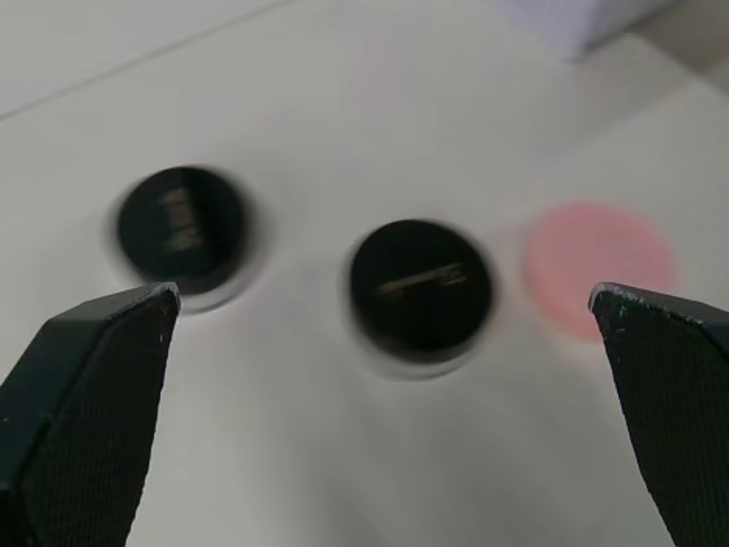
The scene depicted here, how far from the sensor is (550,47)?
0.31 metres

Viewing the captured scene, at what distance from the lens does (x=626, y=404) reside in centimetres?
9.6

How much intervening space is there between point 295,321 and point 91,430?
0.522ft

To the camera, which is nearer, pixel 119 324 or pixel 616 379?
pixel 119 324

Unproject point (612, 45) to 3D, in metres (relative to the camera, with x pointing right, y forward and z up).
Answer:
(0.126, 0.314, 0.116)

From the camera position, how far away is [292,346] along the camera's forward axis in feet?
0.72

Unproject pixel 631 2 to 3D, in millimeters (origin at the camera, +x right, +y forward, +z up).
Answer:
(129, 299, 132)

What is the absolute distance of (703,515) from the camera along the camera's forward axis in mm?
76

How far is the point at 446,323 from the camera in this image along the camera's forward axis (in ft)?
0.67

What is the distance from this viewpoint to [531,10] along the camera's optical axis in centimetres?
31.4

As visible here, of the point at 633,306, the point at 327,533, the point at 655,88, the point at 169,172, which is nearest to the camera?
the point at 633,306

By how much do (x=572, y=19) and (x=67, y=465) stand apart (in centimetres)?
30.4

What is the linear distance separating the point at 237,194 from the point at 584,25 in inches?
7.39

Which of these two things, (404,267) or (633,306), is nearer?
(633,306)

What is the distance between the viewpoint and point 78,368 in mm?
65

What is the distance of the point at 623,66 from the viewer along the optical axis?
0.31 meters

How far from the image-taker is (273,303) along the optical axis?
22.9cm

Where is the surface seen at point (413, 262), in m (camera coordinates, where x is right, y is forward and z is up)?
(0.017, 0.215, 0.004)

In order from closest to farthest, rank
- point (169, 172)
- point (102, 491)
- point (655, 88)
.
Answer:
1. point (102, 491)
2. point (169, 172)
3. point (655, 88)

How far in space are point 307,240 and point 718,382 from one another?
0.603ft

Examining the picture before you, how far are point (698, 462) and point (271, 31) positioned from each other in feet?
0.98

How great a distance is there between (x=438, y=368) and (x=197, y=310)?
0.09 m

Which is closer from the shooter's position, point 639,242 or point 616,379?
point 616,379
